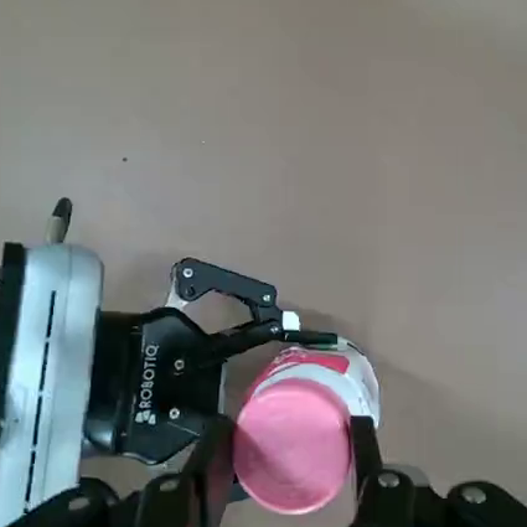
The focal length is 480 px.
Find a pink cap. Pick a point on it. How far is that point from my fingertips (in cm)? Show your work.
Where the fingertips would meet: pixel (294, 435), depth: about 15.6 cm
Pink cap: pixel (292, 451), depth: about 14.8 cm
Forward = object depth - fingertip depth = 14.8 - 15.6 = -0.8 cm
Right of the fingertips: about 0.0 cm
Down from the fingertips: about 0.3 cm
Straight-line distance = sqrt(forward^2 + right^2 + down^2) = sqrt((-0.8)^2 + 0.0^2 + 0.3^2) = 0.9 cm
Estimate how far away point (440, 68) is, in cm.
36.2
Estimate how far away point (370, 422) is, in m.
0.14
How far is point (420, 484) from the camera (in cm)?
11.4
